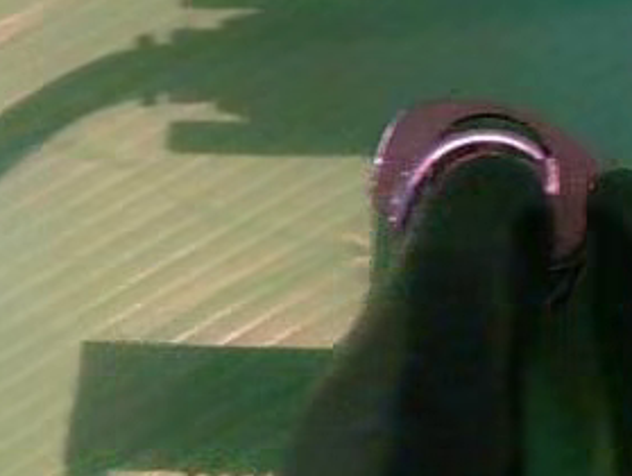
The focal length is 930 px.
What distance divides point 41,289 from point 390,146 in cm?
4.4

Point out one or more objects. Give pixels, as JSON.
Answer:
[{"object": "small silver key ring", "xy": [483, 141]}]

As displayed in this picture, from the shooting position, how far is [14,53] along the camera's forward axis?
0.12m

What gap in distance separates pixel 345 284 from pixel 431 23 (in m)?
0.03

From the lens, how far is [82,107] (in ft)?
0.38

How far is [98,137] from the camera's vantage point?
0.12 metres

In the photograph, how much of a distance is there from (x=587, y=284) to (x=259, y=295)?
39 millimetres

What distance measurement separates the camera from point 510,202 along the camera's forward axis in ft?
0.29

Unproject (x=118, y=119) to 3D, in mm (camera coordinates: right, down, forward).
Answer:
(-24, -15, 117)

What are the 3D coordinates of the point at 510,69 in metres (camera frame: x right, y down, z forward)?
(0.024, -0.021, 0.111)

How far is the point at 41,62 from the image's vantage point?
0.388ft

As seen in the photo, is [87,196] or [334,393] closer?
[334,393]

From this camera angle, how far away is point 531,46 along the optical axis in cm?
11.1

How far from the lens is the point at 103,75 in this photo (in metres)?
0.12

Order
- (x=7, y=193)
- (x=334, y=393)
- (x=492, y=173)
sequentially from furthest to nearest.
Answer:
(x=7, y=193) → (x=492, y=173) → (x=334, y=393)

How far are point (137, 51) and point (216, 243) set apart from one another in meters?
0.03

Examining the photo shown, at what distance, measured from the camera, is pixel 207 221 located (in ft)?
0.37
